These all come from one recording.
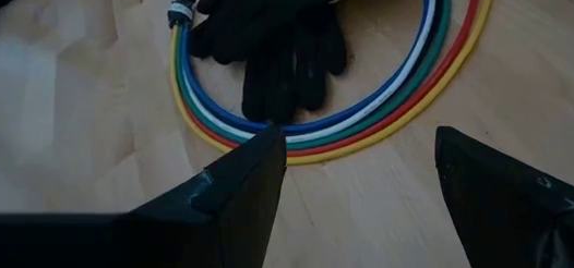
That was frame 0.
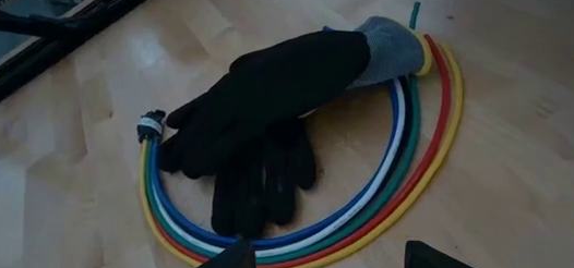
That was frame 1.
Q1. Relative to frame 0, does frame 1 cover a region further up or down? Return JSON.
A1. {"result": "up"}

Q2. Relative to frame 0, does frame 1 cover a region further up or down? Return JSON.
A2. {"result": "up"}

